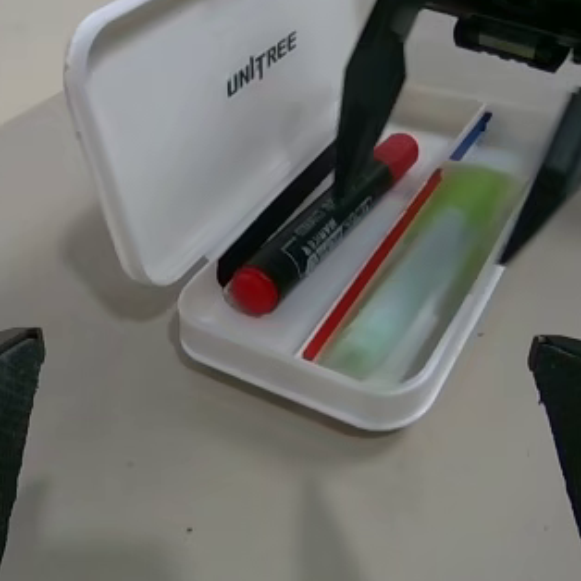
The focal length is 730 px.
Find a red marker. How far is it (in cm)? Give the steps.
Pixel: (291, 254)
Endpoints: (308, 205), (341, 238)
Size in pixels = √((341 - 308)² + (238 - 205)²) = 47 px
True size ≈ 1.7 cm
Depth = focal length · true size / size in pixels = 730 · 1.7 / 47 = 26.4 cm
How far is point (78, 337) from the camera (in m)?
0.246
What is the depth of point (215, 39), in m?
0.234
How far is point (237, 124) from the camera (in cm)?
25.4
